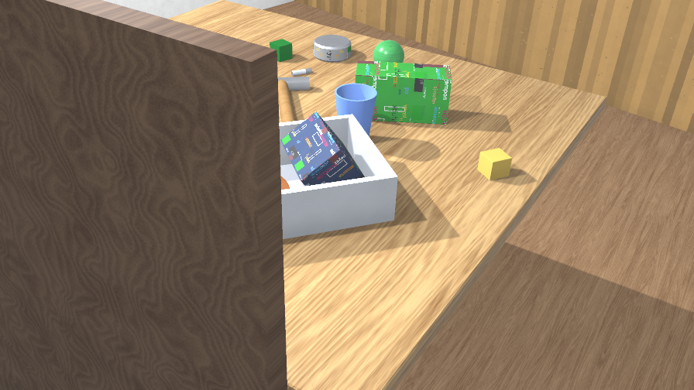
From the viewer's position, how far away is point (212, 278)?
1.385 ft

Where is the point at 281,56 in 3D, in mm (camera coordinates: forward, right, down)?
(1436, -143, -302)

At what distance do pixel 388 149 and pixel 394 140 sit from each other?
0.118 ft

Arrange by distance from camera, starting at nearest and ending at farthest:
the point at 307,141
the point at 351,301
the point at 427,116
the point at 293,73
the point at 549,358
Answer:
the point at 351,301 → the point at 307,141 → the point at 427,116 → the point at 293,73 → the point at 549,358

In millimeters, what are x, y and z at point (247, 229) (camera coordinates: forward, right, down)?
(378, -57, 20)

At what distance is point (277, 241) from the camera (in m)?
0.392

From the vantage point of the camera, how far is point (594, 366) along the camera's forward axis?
6.135 feet

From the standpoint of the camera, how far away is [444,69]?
3.949 ft

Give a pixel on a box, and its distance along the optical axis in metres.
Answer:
(407, 90), 1.182 metres

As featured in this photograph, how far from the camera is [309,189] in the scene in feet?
2.899

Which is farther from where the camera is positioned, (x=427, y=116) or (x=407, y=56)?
(x=407, y=56)

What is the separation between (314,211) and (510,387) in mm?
1138

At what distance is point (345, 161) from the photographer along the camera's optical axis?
36.50 inches

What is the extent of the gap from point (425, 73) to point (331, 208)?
40.0 centimetres

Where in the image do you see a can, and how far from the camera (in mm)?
(331, 48), 1428 mm

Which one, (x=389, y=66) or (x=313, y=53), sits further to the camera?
(x=313, y=53)

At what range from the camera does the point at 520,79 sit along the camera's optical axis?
140.1cm

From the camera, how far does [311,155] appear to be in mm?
944

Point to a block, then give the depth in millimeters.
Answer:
[494, 164], 1042 millimeters

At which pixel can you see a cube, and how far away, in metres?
(282,49), 1.429 metres

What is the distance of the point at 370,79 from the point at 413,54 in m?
0.362
